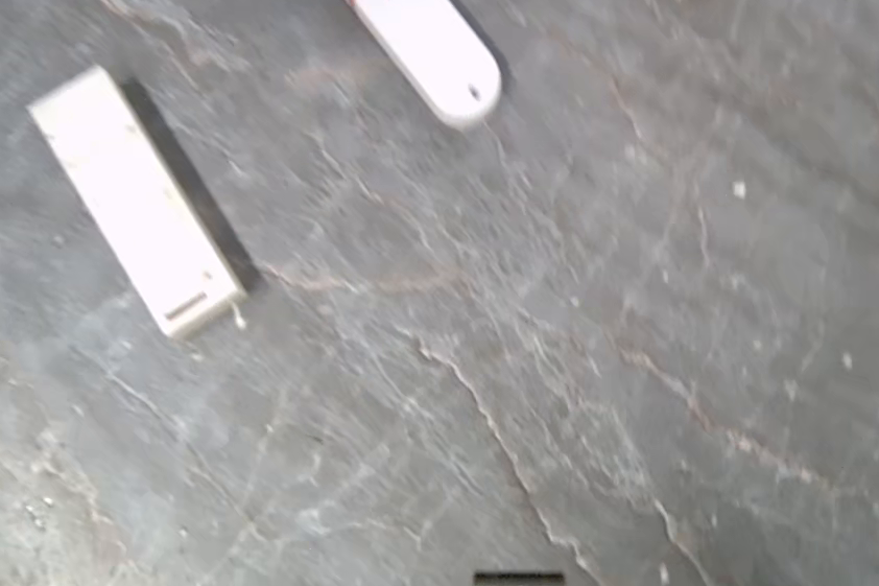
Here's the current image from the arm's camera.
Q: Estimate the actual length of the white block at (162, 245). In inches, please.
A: It's about 2.3 inches long.
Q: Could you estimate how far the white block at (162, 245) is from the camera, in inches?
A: 6.0 inches.
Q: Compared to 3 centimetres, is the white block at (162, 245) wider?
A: no
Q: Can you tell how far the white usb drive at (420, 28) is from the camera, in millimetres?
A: Somewhere near 161 millimetres.
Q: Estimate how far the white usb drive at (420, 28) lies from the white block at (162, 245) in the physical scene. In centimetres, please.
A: Roughly 7.3 centimetres.
